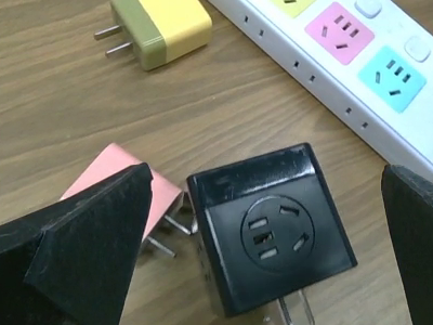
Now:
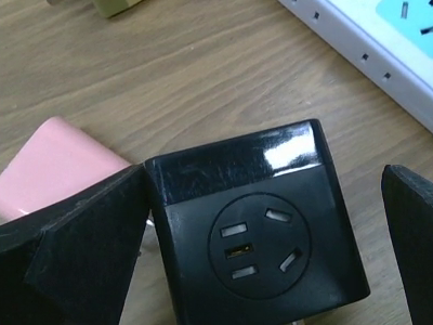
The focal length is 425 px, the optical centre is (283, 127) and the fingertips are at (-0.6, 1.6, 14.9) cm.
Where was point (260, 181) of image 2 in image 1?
[274, 187]
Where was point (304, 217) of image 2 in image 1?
[307, 211]
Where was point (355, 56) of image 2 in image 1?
[340, 110]
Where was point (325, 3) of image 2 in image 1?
[320, 69]
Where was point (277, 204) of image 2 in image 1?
[287, 203]
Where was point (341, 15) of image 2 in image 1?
[332, 78]
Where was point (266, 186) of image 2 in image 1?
[279, 191]
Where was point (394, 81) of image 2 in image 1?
[370, 129]
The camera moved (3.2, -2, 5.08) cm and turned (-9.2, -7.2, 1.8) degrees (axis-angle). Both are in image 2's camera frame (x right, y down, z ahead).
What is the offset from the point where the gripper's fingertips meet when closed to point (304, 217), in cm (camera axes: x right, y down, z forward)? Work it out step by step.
In image 1: (307, 211)
Lens distortion: small
With the camera's turn undone = (307, 211) rotated by (9.2, 7.2, -1.8) degrees = (362, 141)
Shift in y = 141 − 217 = -76 px
Pixels from centre = 141 − 127 = 14 px
Depth = (focal length × move down − pixels from centre × move ahead) / shift = (425 × (-2) − 14 × 5.08) / (-76) = (-850 − 71.12) / (-76) = -921.12 / (-76) = 12.1 cm
Right of the camera = (x − centre x) × depth / focal length = (304 − 283) × 12.1 / 425 = 0.6 cm
Down from the camera = (y − centre y) × depth / focal length = (217 − 127) × 12.1 / 425 = 2.6 cm
Offset = (right, down, depth) − fingertips = (0.6, 2.6, 12.1) − (-0.6, 1.6, 14.9) = (1.2, 1.0, -2.8) cm
If I closed now, would that point be between the fingertips? maybe
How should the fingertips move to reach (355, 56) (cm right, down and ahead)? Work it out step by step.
In image 1: (340, 110)
Lens distortion: small
With the camera's turn undone = (340, 110) rotated by (9.2, 7.2, -1.8) degrees = (396, 36)
Shift in x = 396 − 355 = 41 px
Pixels from centre = 396 − 283 = 113 px
Depth = (focal length × move right − pixels from centre × move ahead) / shift = (425 × 3.2 − 113 × 5.08) / 41 = (1360 − 574.04) / 41 = 785.96 / 41 = 19.2 cm
Right of the camera = (x − centre x) × depth / focal length = (355 − 283) × 19.2 / 425 = 3.3 cm
Down from the camera = (y − centre y) × depth / focal length = (56 − 127) × 19.2 / 425 = -3.2 cm
Offset = (right, down, depth) − fingertips = (3.3, -3.2, 19.2) − (-0.6, 1.6, 14.9) = (3.9, -4.8, 4.3) cm
If I closed now, would that point be between the fingertips? no
